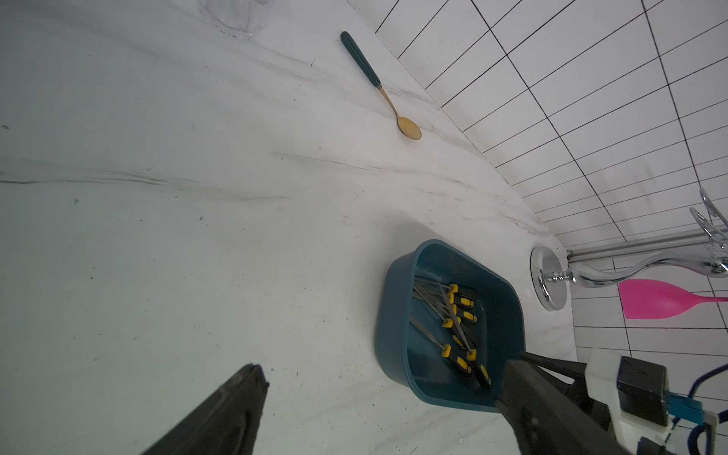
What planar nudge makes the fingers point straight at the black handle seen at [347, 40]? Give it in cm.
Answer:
left 4.3 / up 15.2
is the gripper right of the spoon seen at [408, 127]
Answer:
nope
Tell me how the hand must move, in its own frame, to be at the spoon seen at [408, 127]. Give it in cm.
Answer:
right 5.5 / up 3.6 / forward 39.5
